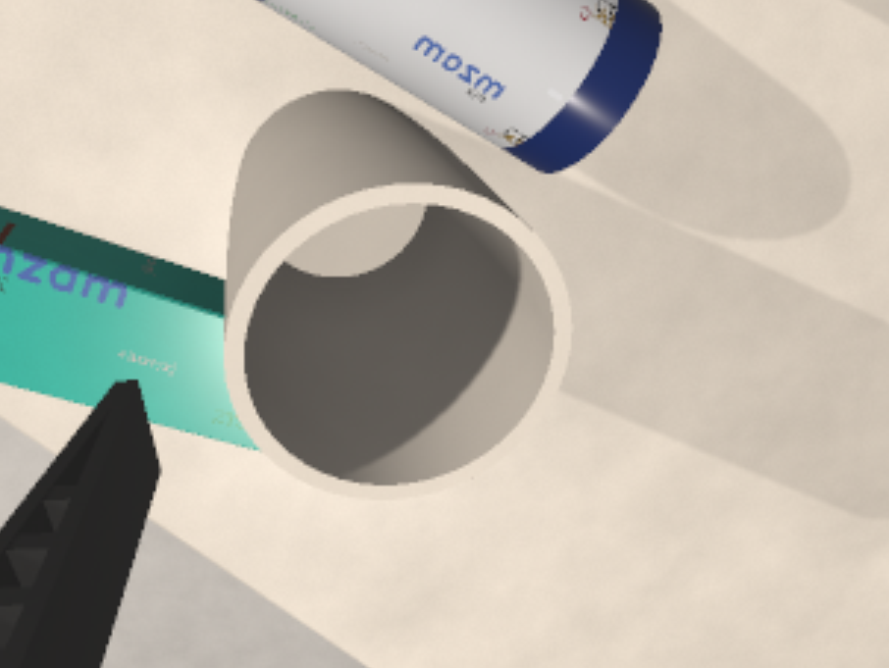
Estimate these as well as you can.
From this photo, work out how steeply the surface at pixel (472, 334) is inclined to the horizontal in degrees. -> 89
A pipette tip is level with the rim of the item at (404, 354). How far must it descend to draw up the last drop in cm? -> 10.7
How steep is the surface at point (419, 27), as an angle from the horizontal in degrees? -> 26
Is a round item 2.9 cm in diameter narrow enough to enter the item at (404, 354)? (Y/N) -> Y
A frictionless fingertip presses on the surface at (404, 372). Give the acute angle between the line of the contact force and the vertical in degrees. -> 89
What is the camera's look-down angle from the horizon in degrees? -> 61
